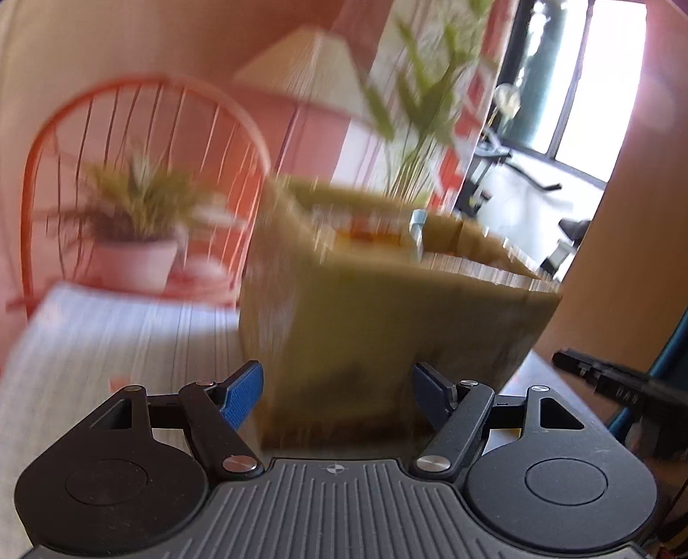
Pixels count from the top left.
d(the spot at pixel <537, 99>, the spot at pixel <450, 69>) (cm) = 139.5
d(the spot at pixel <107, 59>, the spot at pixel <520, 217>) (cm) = 153.4
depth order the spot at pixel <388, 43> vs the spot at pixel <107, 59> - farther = spot at pixel <388, 43>
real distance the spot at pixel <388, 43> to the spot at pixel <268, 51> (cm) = 21.4
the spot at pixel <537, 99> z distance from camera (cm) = 142.2
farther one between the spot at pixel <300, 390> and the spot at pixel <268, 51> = spot at pixel <268, 51>
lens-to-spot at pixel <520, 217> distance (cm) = 132.7
